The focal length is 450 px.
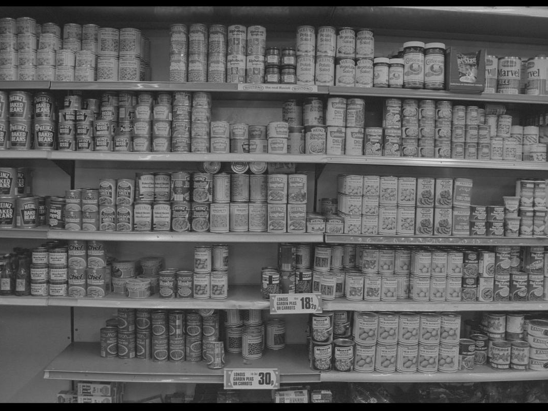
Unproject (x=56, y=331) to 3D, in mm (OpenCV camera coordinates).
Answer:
(-1440, 836, 3016)

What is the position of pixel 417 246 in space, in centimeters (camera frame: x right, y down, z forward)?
(88, 25, 274)

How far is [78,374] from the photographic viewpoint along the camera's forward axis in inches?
99.1

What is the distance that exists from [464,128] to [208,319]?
1.82 meters

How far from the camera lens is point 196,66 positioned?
2.47 m

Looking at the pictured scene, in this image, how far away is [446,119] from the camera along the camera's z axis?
2535 millimetres

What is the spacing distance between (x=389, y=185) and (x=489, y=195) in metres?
0.93

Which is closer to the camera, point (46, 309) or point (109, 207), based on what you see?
point (109, 207)

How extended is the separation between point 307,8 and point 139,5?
930mm

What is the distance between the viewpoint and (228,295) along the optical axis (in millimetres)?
2651

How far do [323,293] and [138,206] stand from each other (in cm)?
113

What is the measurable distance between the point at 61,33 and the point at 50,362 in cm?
209

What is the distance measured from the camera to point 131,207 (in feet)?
8.24

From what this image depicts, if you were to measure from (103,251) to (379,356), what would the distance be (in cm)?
166

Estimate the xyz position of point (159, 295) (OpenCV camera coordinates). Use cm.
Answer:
(-65, 52, 260)

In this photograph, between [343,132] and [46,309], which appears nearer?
[343,132]

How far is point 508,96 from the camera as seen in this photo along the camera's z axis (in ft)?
8.27

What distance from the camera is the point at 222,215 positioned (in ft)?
8.17

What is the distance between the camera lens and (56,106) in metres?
2.67

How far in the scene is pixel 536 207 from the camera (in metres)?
2.57
